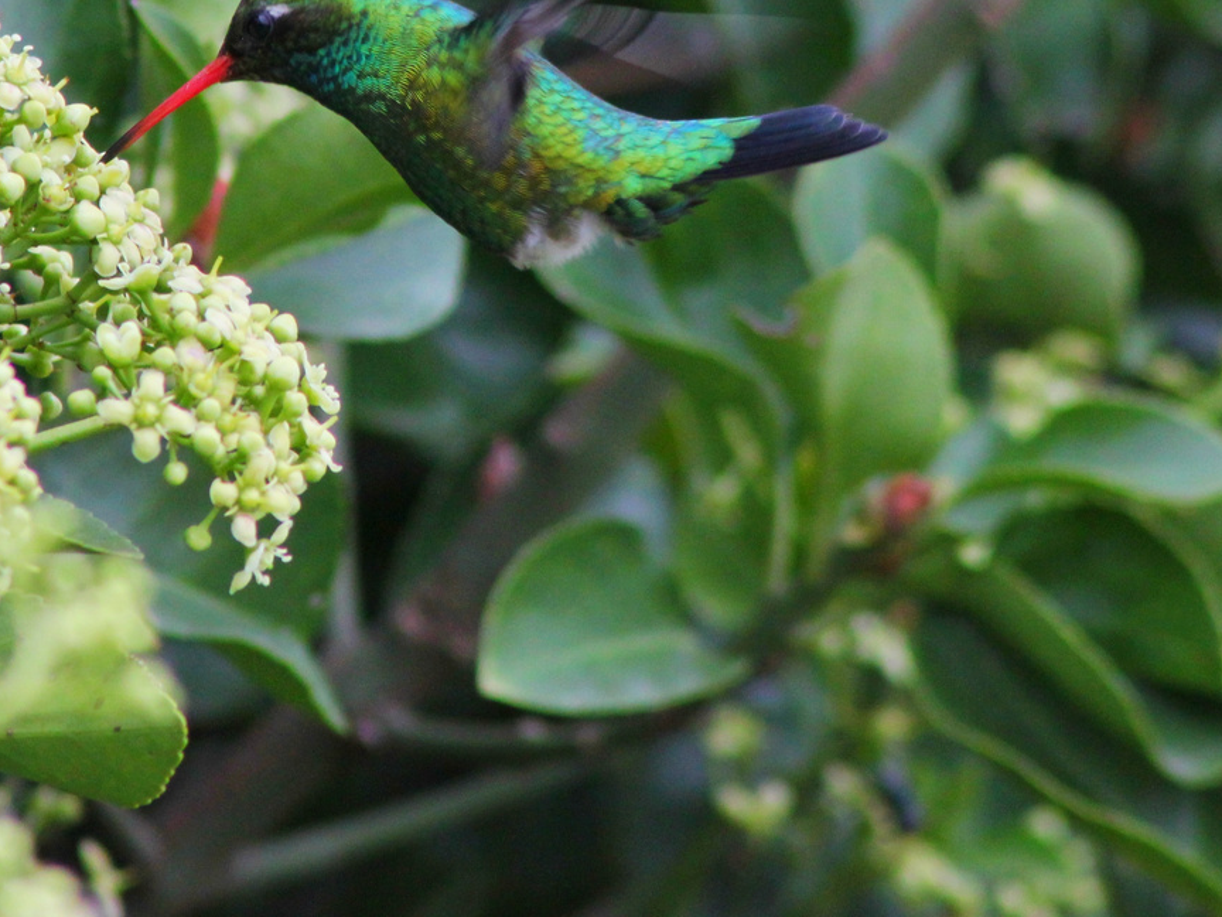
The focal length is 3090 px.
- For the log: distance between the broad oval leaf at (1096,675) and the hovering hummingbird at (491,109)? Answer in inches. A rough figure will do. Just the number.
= 5
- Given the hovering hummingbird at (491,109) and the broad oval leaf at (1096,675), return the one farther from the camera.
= broad oval leaf
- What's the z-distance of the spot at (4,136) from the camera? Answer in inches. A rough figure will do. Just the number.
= 11
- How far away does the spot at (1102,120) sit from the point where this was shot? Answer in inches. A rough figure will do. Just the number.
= 21
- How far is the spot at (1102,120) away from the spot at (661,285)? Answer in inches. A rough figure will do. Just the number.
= 6
